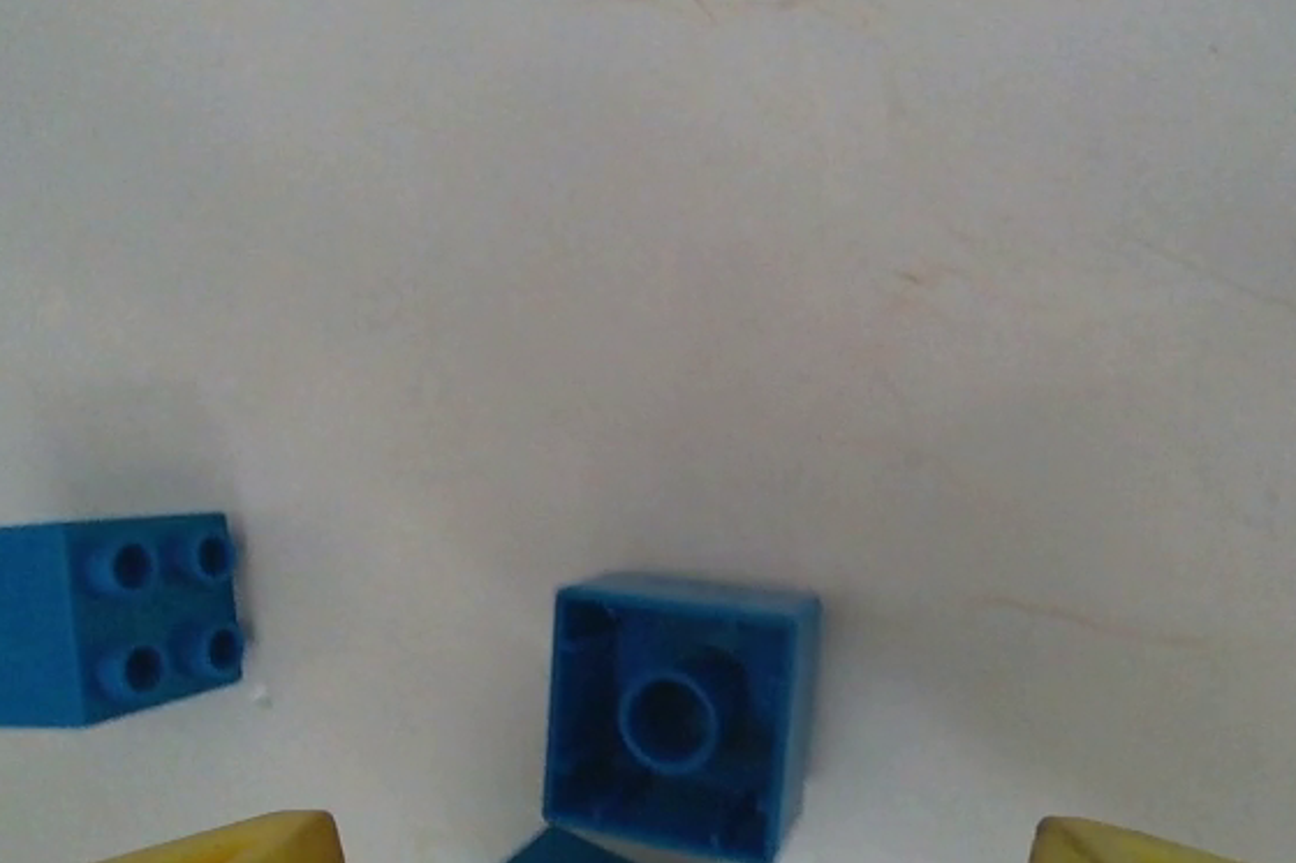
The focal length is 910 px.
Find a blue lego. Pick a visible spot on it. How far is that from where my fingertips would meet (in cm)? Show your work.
Where the fingertips would meet: at (686, 859), depth: about 9.4 cm
Blue lego: at (72, 625), depth: about 13.4 cm
Forward = object depth - fingertip depth = 13.4 - 9.4 = 4.0 cm
Right of the fingertips: about -9.1 cm
Down from the fingertips: about -2.0 cm
Straight-line distance = sqrt(forward^2 + right^2 + down^2) = sqrt(4.0^2 + (-9.1)^2 + (-2.0)^2) = 10.1 cm
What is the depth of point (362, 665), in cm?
15.5
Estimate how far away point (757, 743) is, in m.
0.119
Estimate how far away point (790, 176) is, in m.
0.127
